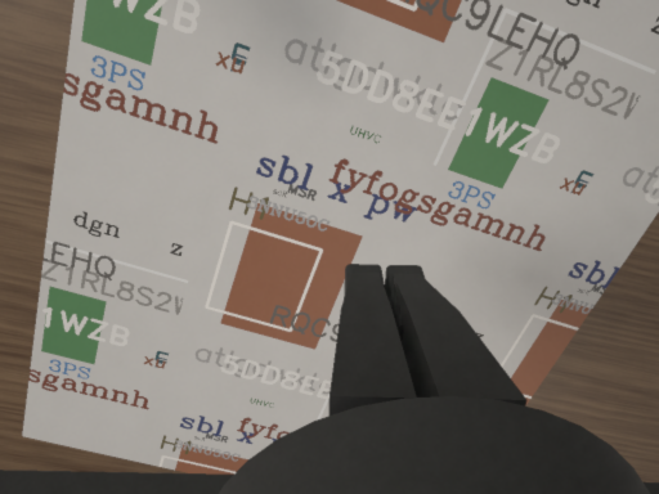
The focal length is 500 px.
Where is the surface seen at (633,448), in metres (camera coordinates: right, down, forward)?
(0.145, 0.096, 0.238)

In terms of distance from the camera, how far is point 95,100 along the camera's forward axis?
163mm

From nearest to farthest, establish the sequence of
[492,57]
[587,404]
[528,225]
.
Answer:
[492,57]
[528,225]
[587,404]

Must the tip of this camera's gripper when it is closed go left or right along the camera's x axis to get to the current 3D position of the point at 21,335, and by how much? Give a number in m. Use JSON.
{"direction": "left", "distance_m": 0.138}

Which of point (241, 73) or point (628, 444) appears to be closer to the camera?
point (241, 73)

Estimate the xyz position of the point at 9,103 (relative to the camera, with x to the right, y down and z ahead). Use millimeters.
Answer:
(-105, -47, 163)

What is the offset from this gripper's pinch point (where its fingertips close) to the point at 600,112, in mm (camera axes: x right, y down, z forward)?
(78, -58, 45)

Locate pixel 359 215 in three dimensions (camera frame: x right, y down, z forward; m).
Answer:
(0.011, -0.012, 0.183)

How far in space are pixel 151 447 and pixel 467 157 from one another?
18.9 centimetres

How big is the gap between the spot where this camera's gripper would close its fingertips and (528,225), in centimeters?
9.0

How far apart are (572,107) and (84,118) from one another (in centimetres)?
16.3

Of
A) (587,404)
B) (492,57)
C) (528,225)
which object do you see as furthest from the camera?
(587,404)

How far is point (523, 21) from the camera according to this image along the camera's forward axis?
0.155 m

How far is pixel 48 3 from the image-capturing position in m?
0.151

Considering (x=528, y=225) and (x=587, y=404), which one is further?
(x=587, y=404)

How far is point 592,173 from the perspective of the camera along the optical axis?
0.177m

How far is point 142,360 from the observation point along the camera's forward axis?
21.0cm

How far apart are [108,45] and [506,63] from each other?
0.126m

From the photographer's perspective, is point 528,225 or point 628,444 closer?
point 528,225

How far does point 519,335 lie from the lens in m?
0.207

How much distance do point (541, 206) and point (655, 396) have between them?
4.52 inches

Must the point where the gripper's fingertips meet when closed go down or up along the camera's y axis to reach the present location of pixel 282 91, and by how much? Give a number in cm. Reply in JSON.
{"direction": "up", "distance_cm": 6.4}

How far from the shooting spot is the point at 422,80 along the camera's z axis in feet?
0.533

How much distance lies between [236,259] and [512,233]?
0.105 m

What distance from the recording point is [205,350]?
8.18 inches

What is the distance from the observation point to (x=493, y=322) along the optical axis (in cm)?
20.4

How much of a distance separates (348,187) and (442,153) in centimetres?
3.5
